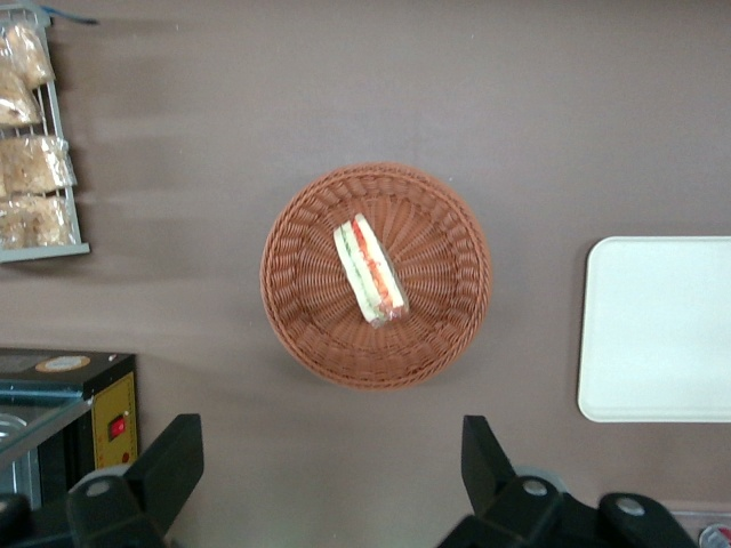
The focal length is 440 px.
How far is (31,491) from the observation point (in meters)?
0.532

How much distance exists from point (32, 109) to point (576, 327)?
0.780 m

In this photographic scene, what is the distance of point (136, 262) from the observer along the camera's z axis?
2.046 ft

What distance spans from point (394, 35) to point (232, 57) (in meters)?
0.214

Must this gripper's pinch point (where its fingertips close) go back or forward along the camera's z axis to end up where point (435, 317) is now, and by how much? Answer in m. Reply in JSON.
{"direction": "forward", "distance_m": 0.444}

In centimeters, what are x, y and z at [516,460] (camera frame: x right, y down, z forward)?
(22.0, 26.8, 65.3)

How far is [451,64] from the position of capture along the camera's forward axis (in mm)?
574

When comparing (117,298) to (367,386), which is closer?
(367,386)

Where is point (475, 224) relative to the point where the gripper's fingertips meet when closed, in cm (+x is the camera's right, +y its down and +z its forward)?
(14.3, -12.1, 37.9)

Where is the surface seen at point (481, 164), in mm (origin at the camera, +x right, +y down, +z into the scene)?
(151, -154, 592)

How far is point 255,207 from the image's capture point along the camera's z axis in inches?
23.92

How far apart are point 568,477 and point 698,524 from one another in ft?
0.671

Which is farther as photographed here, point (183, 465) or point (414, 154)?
point (414, 154)

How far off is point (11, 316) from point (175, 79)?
0.417 meters

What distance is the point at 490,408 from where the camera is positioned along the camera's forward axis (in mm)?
642

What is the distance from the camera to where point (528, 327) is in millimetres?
623

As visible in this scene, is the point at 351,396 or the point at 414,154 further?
the point at 351,396

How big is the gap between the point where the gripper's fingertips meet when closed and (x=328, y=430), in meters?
0.521

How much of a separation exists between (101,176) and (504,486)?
2.196 ft

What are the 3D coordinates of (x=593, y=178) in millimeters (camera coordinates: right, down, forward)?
(301, -136, 591)

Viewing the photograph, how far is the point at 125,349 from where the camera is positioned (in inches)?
25.33

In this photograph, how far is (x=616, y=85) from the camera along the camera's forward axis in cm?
57.3

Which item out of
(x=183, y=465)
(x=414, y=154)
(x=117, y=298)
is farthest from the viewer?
(x=117, y=298)

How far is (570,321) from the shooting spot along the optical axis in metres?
0.620

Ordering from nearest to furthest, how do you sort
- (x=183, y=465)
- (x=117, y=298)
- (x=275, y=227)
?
(x=183, y=465), (x=275, y=227), (x=117, y=298)

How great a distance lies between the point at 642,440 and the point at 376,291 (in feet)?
1.552

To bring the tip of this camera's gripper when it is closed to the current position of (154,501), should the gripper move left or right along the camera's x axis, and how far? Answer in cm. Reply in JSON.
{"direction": "left", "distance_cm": 4.4}
